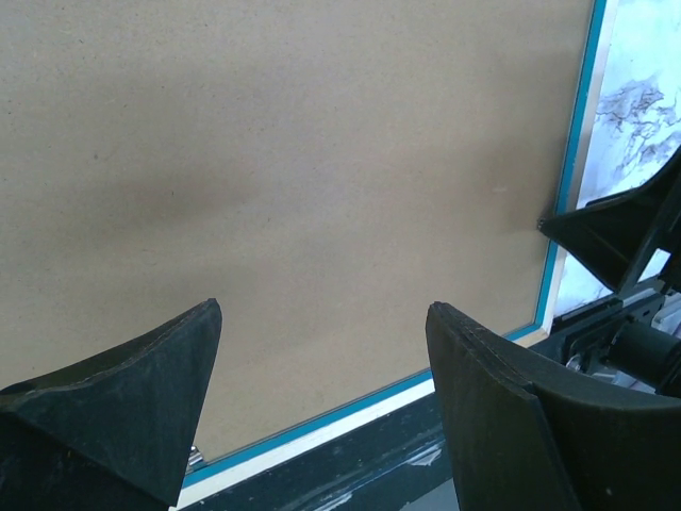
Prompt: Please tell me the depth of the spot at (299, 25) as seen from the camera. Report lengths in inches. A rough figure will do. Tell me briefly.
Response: 8 inches or so.

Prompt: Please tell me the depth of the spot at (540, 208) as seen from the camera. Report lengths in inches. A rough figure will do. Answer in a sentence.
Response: I'd say 13 inches.

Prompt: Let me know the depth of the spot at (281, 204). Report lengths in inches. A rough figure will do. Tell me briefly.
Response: 9 inches, roughly.

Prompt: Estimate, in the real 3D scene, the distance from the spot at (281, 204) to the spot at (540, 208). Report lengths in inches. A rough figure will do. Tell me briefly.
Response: Roughly 9 inches.

